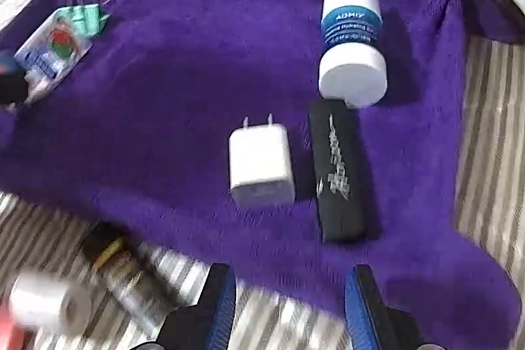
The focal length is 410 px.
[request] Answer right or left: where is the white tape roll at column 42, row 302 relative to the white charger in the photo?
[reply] Left.
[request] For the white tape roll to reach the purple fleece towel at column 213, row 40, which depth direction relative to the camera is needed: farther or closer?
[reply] Farther.
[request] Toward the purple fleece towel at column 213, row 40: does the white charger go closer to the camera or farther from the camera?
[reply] Farther.
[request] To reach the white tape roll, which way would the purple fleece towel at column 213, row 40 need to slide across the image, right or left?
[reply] Left.
